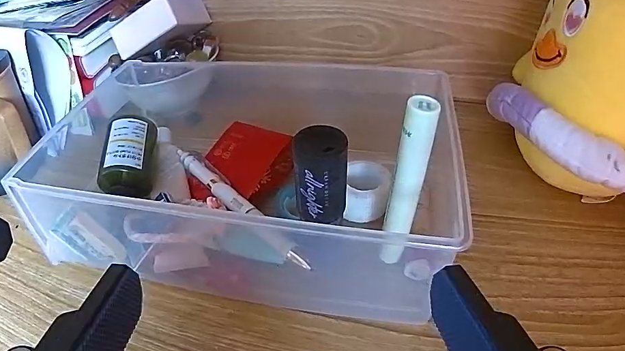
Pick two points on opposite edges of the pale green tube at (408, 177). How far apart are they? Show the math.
True size ≈ 7.6 cm
Edge pixels: (392, 263), (425, 95)
Apparent size = sqrt((425 - 392)^2 + (263 - 95)^2) = 171 px
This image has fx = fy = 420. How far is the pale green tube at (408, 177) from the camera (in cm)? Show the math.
Depth = focal length * true size / apparent size = 420 * 7.6 / 171 = 18.7 cm
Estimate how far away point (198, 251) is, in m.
0.21
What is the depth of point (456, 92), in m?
0.39
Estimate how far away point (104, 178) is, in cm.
27.4
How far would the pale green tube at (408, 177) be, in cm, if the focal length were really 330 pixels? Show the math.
Depth = focal length * true size / apparent size = 330 * 7.6 / 171 = 14.7 cm
